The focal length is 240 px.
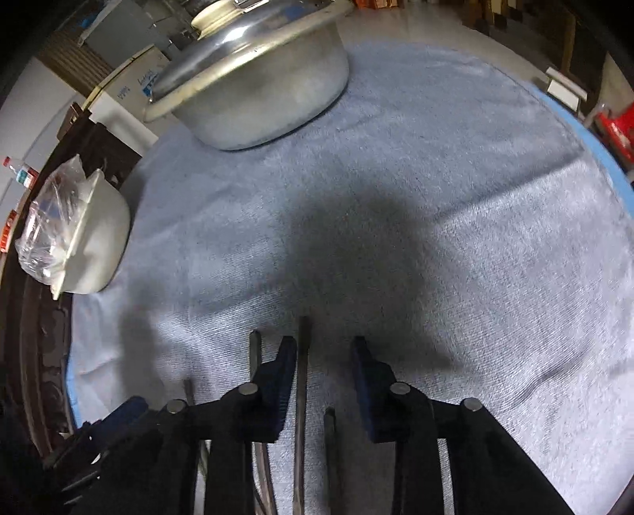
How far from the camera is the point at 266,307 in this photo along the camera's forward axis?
148 mm

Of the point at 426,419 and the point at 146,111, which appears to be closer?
the point at 426,419

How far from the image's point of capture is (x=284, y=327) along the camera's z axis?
14.1cm

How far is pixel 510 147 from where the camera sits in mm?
123

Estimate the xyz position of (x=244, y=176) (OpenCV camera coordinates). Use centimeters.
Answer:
(-6.7, -8.9, 19.0)

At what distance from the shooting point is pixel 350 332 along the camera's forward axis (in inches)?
5.04

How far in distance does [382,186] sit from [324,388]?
12.7cm

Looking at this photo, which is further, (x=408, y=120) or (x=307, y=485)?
(x=408, y=120)

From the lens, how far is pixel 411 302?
12.2cm

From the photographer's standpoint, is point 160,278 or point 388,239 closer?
point 388,239

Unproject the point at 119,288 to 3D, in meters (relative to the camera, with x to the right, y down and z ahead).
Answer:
(-0.246, 0.010, 0.221)

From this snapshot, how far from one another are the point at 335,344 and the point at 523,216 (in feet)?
0.469

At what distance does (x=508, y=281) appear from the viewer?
4.19 inches

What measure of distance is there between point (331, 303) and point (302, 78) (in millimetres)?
166

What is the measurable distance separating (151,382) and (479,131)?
34.9 cm

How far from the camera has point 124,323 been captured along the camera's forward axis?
0.201 m

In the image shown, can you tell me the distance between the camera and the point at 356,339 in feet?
0.391

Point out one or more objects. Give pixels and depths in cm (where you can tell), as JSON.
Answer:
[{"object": "bowl", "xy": [87, 246]}, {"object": "dark wooden bench", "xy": [35, 337]}, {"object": "pot", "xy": [258, 79], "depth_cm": 12.2}]
